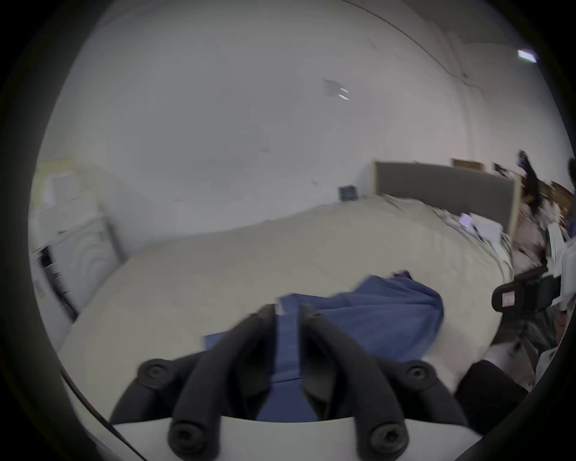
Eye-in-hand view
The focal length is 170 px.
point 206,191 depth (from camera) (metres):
1.020
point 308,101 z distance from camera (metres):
1.039
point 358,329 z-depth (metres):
0.287
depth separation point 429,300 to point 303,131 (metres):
0.811
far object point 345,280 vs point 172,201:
point 172,201
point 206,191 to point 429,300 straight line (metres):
1.219
